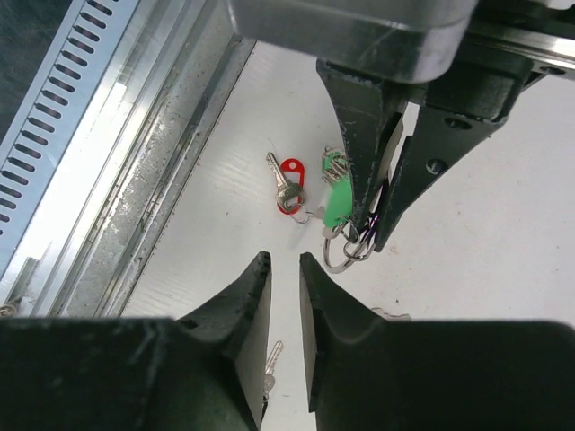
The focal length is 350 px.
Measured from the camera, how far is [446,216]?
1.163 ft

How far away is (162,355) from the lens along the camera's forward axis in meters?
0.033

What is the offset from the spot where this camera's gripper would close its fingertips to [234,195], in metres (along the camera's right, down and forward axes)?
(-0.045, -0.037, 0.148)

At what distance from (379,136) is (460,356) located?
0.107 m

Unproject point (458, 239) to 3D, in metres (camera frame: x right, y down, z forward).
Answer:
(0.176, 0.022, 0.361)

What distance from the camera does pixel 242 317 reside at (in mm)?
79

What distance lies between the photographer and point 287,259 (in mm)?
317

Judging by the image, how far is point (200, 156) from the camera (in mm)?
287

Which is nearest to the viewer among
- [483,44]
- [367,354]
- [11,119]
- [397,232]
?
[367,354]

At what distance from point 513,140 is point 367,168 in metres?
0.303

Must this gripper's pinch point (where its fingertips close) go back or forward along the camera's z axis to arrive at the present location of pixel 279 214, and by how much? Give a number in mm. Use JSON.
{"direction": "forward", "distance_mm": 160}

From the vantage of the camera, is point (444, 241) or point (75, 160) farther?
point (444, 241)

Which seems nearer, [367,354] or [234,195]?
[367,354]

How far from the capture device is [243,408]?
7.1 centimetres

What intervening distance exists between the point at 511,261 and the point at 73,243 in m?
0.432

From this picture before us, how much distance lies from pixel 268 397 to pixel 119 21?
0.343 meters

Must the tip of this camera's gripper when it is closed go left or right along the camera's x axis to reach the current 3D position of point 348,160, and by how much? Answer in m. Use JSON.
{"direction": "right", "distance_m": 0.027}

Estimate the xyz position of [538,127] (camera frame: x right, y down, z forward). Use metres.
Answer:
(0.267, -0.097, 0.370)

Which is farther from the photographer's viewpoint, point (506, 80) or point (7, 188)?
point (7, 188)

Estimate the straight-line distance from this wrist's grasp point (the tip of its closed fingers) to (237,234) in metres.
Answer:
0.159

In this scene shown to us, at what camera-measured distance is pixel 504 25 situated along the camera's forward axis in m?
0.085

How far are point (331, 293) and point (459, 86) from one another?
0.210ft

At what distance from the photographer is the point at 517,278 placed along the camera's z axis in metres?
0.389

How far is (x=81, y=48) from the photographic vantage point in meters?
0.257

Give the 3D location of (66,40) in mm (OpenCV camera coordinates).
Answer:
(-164, -130, 254)

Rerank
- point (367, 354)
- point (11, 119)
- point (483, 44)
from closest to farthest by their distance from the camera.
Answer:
point (367, 354), point (483, 44), point (11, 119)

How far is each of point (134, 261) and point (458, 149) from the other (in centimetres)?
25.8
